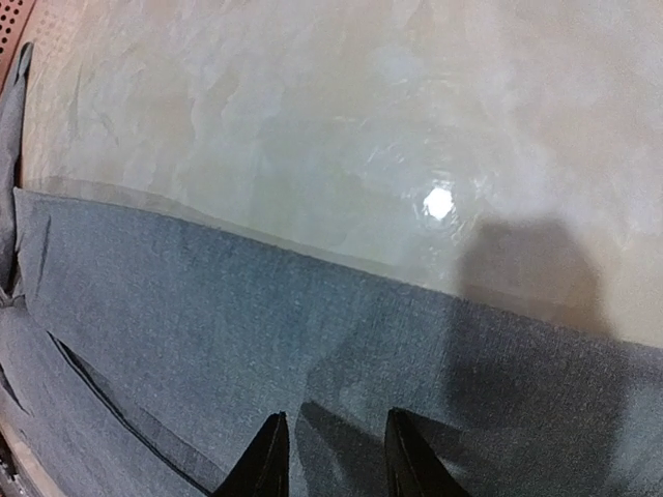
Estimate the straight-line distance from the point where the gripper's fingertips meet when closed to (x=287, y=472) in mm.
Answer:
22

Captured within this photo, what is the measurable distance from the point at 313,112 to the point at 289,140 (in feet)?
0.039

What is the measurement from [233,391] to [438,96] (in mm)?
115

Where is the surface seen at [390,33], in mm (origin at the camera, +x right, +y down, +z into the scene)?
(18, -68, 98)

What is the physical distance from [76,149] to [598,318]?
0.261 metres

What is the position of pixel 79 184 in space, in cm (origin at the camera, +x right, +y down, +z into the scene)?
(-14.8, -3.6, 16.8)

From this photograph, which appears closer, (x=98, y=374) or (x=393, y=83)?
(x=393, y=83)

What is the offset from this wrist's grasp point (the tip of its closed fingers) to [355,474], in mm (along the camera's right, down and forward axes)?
(6, 18, 1)

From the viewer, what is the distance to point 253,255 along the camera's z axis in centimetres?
11.2

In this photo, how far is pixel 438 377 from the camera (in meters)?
0.088

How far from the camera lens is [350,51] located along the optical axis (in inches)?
4.07

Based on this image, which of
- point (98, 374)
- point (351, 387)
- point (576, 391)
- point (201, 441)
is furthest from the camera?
point (98, 374)

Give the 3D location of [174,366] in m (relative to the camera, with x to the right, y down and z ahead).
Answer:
(-0.062, 0.047, 0.124)

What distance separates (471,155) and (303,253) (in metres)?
0.057

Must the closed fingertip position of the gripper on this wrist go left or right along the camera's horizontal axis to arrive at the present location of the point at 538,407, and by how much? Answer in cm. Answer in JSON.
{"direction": "right", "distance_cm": 5.3}

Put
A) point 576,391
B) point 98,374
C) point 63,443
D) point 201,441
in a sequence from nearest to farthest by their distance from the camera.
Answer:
point 576,391 < point 201,441 < point 98,374 < point 63,443

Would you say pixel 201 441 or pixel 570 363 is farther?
pixel 201 441

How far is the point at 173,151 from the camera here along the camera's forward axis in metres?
0.133

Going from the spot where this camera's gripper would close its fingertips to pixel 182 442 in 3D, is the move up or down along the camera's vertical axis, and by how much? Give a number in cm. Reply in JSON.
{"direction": "down", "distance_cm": 2.8}

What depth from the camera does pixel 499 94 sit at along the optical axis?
85mm

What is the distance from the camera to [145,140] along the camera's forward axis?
0.465 ft

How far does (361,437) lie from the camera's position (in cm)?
9.4

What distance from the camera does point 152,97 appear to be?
0.142 metres

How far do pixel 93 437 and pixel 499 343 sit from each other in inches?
8.21

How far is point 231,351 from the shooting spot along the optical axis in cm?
11.3

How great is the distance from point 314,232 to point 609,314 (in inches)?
3.50

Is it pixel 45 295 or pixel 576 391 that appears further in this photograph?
pixel 45 295
